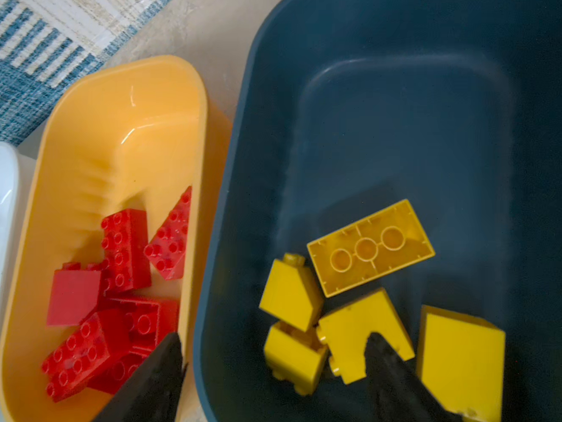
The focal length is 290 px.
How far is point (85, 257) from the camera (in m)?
0.258
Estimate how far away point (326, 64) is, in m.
0.214
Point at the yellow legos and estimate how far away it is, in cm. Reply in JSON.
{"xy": [368, 246], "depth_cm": 16.8}
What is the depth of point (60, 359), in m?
0.204
